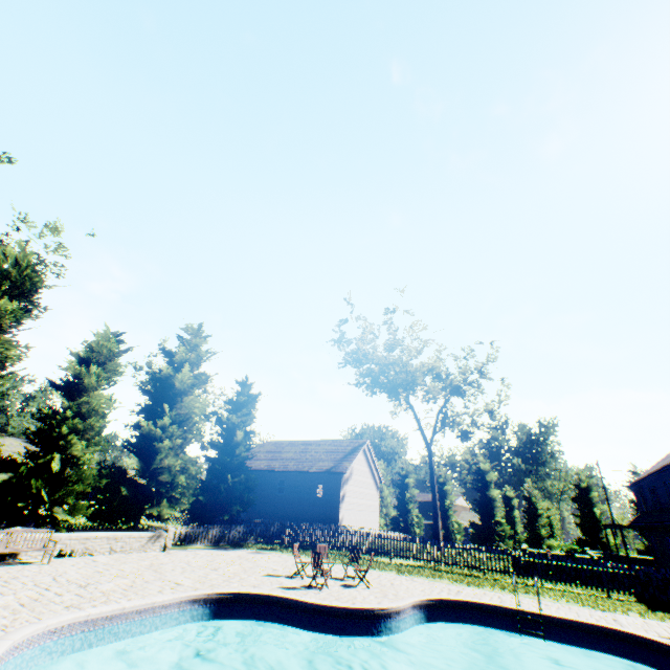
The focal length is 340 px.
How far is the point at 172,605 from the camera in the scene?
9.29 metres

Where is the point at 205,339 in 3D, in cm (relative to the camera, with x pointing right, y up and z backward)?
(-968, -35, -2508)

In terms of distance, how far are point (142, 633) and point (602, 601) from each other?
56.7ft

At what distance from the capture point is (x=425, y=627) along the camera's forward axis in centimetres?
1137

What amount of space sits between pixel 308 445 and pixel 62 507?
29.5 m

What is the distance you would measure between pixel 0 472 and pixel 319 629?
1465cm

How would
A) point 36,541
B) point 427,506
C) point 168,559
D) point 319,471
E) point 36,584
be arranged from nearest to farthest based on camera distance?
point 36,584, point 36,541, point 168,559, point 319,471, point 427,506

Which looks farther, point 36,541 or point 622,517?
point 622,517

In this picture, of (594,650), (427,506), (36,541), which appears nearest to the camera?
(594,650)

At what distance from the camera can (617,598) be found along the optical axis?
1486 cm

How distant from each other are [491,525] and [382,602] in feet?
134

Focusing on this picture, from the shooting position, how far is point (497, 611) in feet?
38.2

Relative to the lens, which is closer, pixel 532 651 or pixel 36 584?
pixel 36 584

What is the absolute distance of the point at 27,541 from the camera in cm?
1241

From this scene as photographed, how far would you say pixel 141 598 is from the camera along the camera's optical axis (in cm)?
907

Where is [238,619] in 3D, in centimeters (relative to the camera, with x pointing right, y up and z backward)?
(-295, -866, -1021)

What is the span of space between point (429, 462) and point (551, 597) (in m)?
17.2

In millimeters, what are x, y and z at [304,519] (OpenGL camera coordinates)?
(-3212, -19219, -34844)

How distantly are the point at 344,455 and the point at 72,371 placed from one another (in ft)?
92.5

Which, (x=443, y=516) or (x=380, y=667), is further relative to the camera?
(x=443, y=516)

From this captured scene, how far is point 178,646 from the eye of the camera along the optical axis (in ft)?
30.3

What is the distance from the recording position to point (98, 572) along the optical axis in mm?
11461

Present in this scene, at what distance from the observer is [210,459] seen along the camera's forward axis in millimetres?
25828
